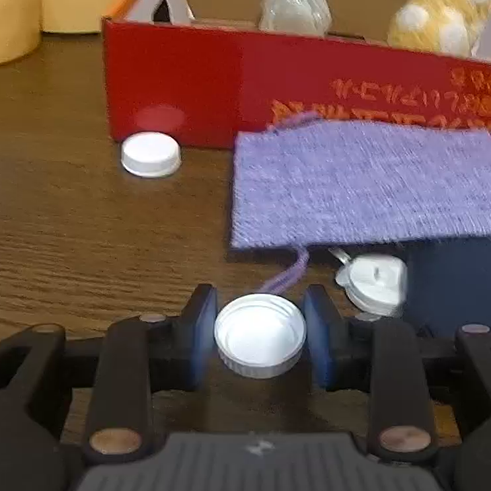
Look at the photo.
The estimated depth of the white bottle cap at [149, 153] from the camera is 24.0 cm.
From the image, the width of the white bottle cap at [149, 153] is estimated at 3.0 cm.
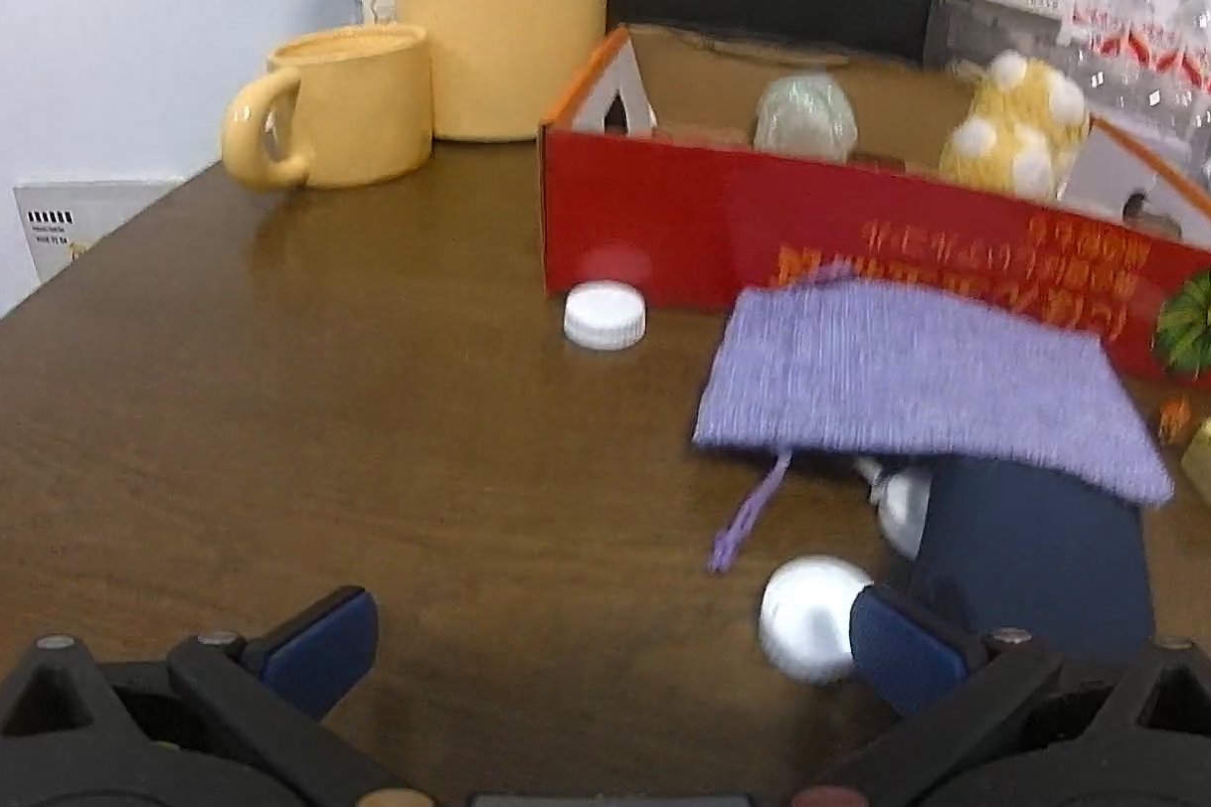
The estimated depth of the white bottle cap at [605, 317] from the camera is 26.2 cm.
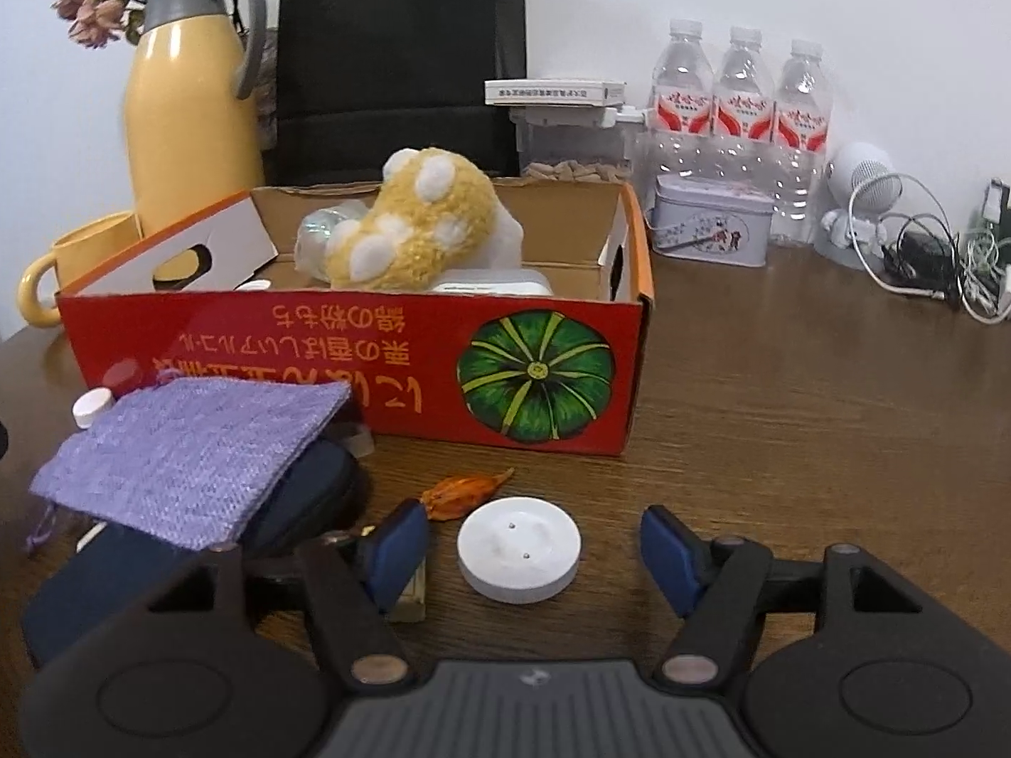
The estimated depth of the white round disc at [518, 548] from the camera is 16.4 cm.
